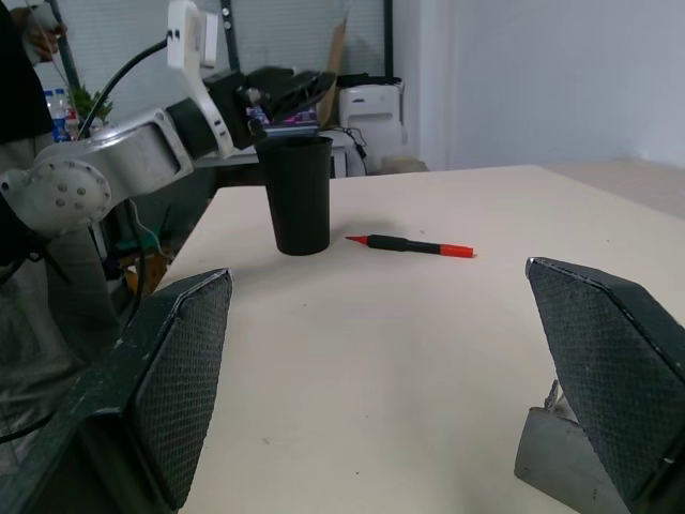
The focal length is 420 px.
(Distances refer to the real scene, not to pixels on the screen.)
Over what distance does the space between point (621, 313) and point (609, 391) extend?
0.046ft

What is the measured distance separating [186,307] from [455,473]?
7.24 inches

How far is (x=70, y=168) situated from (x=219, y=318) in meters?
0.28

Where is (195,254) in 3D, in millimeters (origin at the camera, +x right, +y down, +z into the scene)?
(-163, -3, 489)

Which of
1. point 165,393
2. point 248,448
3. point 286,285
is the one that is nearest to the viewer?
point 165,393

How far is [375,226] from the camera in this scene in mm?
529

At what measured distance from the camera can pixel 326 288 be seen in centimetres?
38.9

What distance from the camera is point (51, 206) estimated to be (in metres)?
0.31

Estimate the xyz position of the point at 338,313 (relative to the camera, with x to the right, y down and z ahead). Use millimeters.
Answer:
(3, 47, 349)

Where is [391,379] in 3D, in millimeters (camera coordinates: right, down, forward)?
(36, 79, 269)

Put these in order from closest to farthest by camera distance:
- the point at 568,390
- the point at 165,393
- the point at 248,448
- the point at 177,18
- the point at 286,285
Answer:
the point at 165,393, the point at 568,390, the point at 248,448, the point at 177,18, the point at 286,285

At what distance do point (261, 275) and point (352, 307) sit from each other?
4.53 inches

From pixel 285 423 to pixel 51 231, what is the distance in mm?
240

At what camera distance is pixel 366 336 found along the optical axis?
0.32 meters

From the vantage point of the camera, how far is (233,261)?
46.0 cm

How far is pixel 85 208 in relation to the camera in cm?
31.9

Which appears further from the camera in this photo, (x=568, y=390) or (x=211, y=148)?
(x=211, y=148)

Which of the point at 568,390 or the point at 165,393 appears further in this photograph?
the point at 568,390

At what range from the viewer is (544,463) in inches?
7.21

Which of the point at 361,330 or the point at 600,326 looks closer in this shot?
the point at 600,326

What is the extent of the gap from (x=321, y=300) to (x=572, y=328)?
0.29 m

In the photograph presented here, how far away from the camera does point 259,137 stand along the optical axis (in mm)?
365

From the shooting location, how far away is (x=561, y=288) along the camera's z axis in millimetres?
88
